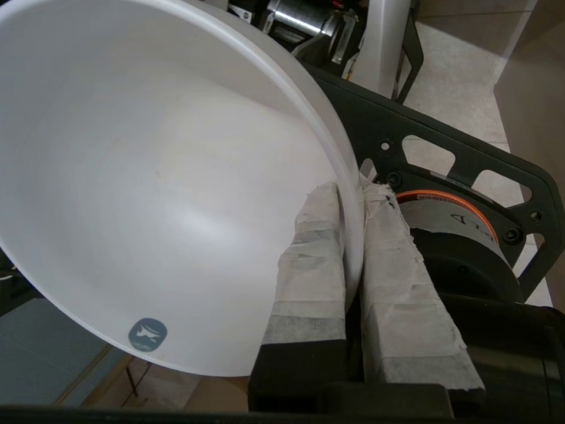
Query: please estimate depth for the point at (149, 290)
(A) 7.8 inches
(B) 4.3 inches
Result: A
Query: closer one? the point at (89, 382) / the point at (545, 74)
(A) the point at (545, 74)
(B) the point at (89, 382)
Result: A
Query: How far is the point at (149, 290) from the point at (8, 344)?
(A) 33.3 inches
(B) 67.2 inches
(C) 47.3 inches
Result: B
